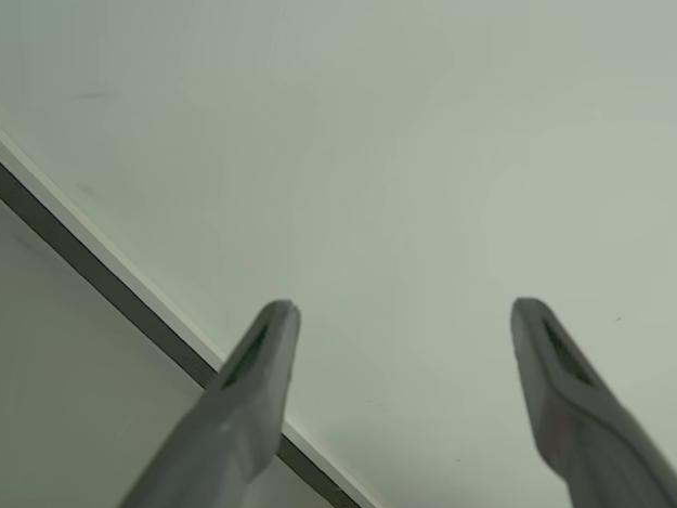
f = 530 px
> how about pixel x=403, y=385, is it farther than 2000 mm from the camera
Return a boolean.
false
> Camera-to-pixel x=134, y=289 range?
approx. 765 mm
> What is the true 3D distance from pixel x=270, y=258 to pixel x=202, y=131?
approx. 183 mm
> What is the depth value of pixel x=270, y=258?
approx. 727 mm
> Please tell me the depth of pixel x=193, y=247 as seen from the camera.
approx. 731 mm
